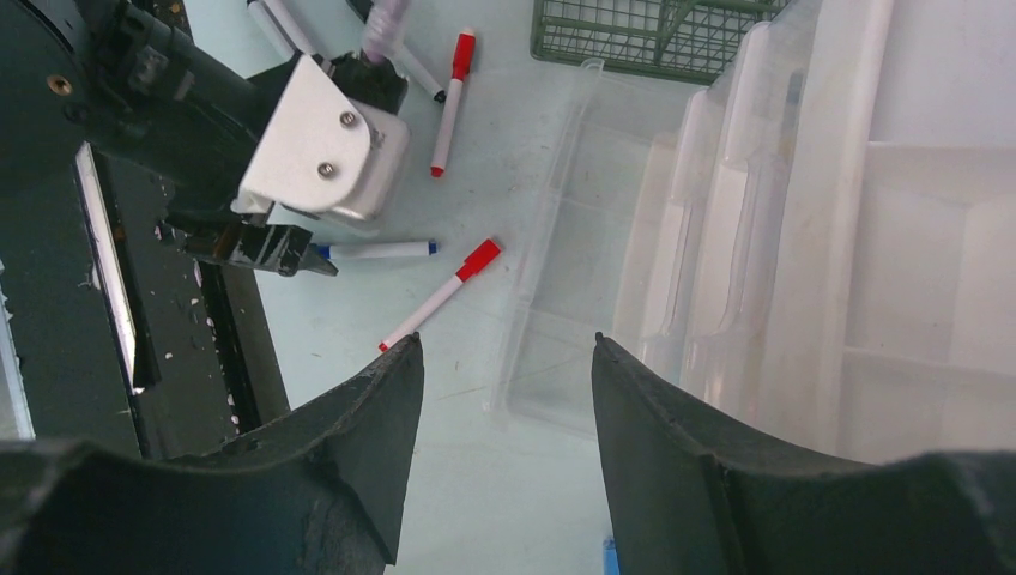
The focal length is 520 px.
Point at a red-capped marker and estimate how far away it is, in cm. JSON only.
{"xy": [484, 254], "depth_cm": 35.5}
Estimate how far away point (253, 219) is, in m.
0.222
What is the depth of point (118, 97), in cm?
19.4
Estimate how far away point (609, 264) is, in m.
0.373
